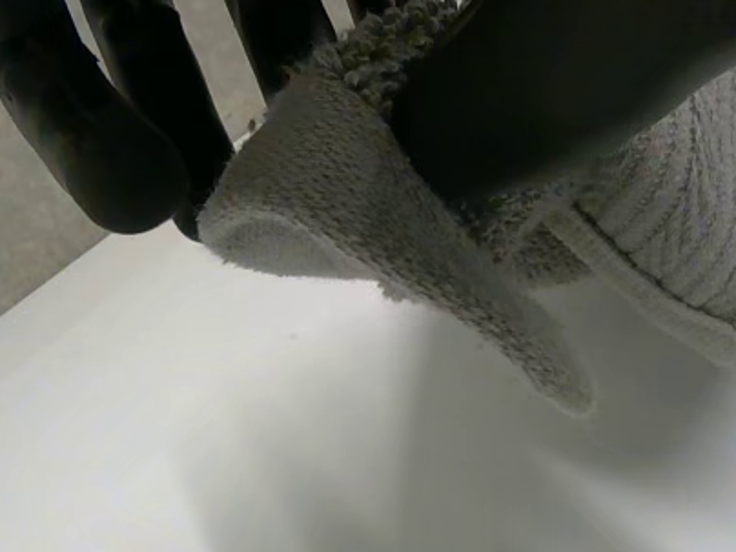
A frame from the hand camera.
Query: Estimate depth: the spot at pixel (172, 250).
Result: Along the camera's viewing axis, the spot at pixel (172, 250) is 51.4 cm out.
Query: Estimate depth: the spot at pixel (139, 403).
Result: Along the camera's viewing axis, the spot at pixel (139, 403) is 35.3 cm out.
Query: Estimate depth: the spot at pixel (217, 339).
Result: Along the camera's viewing axis, the spot at pixel (217, 339) is 36.0 cm out.
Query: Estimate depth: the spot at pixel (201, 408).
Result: Along the camera's viewing axis, the spot at pixel (201, 408) is 31.8 cm out.
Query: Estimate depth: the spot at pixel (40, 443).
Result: Along the camera's viewing axis, the spot at pixel (40, 443) is 37.9 cm out.
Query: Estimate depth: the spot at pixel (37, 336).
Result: Along the camera's viewing axis, the spot at pixel (37, 336) is 52.7 cm out.
